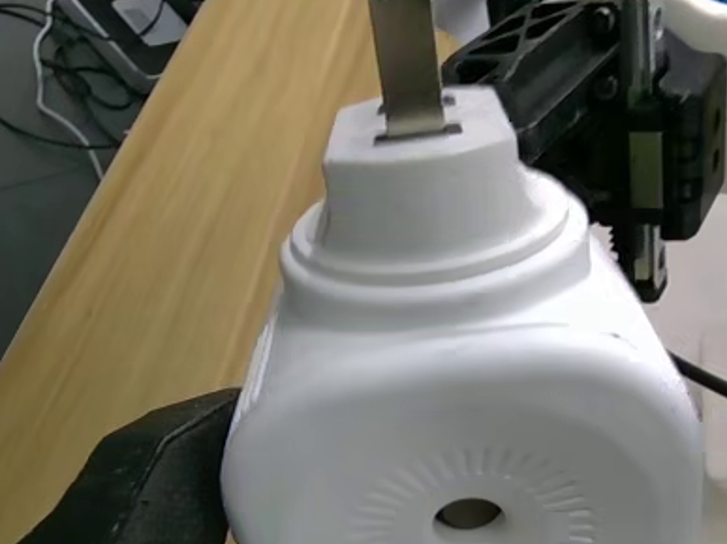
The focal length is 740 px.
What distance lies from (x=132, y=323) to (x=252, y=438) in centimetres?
30.3

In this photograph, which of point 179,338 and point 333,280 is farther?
point 179,338

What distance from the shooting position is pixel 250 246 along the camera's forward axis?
1.418 ft

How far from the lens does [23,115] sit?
1.163m

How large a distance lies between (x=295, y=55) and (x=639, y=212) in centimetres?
44.4

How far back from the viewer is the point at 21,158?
3.669 feet

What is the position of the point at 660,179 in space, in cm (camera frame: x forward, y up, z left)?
(14.1, 1.8, -5.9)

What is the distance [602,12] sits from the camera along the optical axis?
13.7cm

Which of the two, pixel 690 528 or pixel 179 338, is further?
pixel 179 338

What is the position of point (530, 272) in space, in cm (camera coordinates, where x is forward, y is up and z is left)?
(7.8, 0.0, -1.8)

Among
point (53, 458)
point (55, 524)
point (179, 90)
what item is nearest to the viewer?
point (55, 524)

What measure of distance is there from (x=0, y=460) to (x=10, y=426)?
1.5 centimetres

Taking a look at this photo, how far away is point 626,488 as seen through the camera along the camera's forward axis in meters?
0.075

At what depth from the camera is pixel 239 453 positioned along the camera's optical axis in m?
0.079

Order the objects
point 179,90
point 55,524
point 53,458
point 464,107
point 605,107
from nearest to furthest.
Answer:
point 55,524, point 464,107, point 605,107, point 53,458, point 179,90

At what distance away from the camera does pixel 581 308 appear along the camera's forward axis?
0.256ft

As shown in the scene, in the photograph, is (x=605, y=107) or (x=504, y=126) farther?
(x=605, y=107)

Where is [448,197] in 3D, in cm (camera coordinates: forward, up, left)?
(7.7, 0.8, -0.9)

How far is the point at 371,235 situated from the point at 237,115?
42.4 cm

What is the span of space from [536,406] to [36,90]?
4.166 feet

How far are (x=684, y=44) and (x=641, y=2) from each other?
2.3 cm

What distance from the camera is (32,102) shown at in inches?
46.64

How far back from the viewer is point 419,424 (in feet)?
0.252
